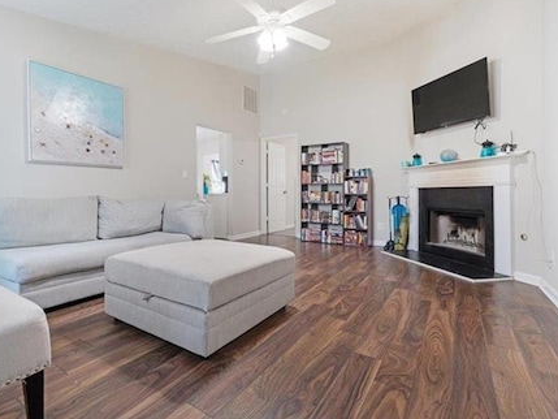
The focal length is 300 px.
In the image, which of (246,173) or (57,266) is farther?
(246,173)

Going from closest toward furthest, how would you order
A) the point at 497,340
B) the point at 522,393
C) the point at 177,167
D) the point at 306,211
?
the point at 522,393 < the point at 497,340 < the point at 177,167 < the point at 306,211

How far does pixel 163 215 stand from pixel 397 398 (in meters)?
3.11

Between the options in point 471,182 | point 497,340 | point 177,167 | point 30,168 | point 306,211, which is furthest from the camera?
point 306,211

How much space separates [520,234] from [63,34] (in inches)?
206

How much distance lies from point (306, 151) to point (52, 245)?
4045 millimetres

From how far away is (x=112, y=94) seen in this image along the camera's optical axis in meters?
3.48

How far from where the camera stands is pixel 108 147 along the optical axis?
349cm

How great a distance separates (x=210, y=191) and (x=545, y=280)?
465cm

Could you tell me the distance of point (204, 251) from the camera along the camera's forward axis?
2.02 m

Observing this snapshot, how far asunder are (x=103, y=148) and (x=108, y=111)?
47 centimetres

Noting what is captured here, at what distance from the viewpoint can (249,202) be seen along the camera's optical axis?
563 centimetres

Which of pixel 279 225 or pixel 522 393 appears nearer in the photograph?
pixel 522 393

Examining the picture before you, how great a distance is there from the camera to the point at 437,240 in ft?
13.5

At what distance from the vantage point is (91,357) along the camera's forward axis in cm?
154

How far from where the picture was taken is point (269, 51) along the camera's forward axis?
3105 mm

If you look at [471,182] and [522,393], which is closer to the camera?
[522,393]

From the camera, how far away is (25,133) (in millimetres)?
2858

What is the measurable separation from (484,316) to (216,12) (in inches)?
150

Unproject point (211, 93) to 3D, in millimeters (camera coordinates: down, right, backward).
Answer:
(-1942, -1158, -4809)

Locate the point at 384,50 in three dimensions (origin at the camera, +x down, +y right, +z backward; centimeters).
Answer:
(-246, 157, -466)

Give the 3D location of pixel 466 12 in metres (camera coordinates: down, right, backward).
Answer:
(-2.24, 2.08, -3.50)

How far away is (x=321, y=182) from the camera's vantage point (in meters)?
5.32
